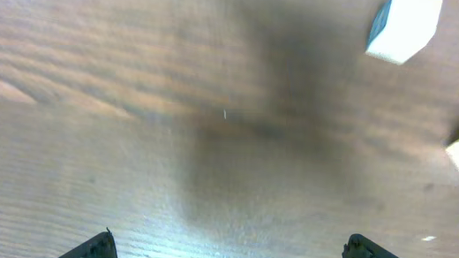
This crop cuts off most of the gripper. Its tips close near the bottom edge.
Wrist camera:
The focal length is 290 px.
Question: Would the hand remain short of the block at pixel column 403, row 26 following a 3.9 in forward move along its axis? Format: JSON
Answer: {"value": true}

Question: vertical offset, wrist-cam image, gripper line to the block at pixel column 403, row 26
Use inches. Format: JSON Count down as positive.
Answer: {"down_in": -2.4}

